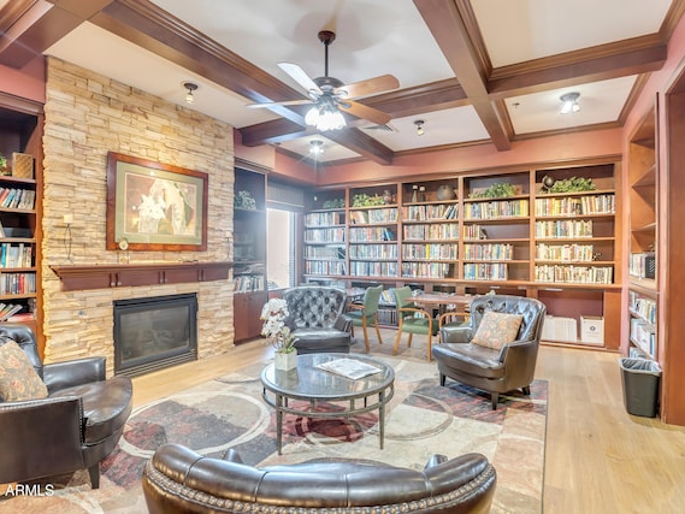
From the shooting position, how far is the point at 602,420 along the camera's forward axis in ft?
9.48

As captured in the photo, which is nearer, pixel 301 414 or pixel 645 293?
pixel 301 414

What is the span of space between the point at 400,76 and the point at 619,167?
11.0 ft

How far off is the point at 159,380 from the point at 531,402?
3.58 metres

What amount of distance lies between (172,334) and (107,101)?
255cm

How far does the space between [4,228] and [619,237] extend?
22.2ft

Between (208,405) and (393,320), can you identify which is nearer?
(208,405)

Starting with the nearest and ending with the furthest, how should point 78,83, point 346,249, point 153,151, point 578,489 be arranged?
point 578,489, point 78,83, point 153,151, point 346,249

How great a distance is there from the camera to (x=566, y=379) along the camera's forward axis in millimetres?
3814

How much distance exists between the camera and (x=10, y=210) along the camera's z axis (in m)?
3.24

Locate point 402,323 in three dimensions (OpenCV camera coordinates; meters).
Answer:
(0.76, 0.83, 4.68)

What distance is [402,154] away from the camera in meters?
6.21

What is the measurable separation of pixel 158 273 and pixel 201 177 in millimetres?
1283

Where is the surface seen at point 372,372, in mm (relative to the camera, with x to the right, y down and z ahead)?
(221, 837, 2694)

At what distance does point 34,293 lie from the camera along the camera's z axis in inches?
133

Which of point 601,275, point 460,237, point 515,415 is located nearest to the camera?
point 515,415

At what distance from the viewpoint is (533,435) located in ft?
8.74

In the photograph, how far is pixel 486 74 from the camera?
11.0 feet

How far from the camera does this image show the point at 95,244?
12.2 feet

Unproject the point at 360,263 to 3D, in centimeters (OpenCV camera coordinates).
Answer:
(34, 11, 677)

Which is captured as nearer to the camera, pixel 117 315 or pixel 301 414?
pixel 301 414

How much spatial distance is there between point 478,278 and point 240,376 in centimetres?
372

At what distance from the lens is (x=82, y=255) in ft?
11.8
